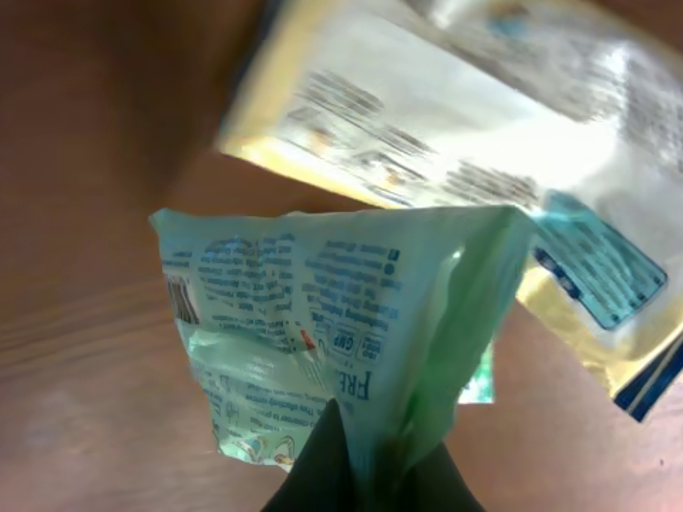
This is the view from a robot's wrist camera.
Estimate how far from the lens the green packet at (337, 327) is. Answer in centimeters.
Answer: roughly 8.0 centimeters
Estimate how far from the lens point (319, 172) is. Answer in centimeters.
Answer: roughly 20.2 centimeters
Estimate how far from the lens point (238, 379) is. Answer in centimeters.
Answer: roughly 11.8 centimeters
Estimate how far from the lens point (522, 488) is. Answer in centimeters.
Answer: roughly 28.9 centimeters
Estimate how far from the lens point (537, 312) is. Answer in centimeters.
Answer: roughly 19.7 centimeters
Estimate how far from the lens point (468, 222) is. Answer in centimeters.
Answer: roughly 7.1 centimeters
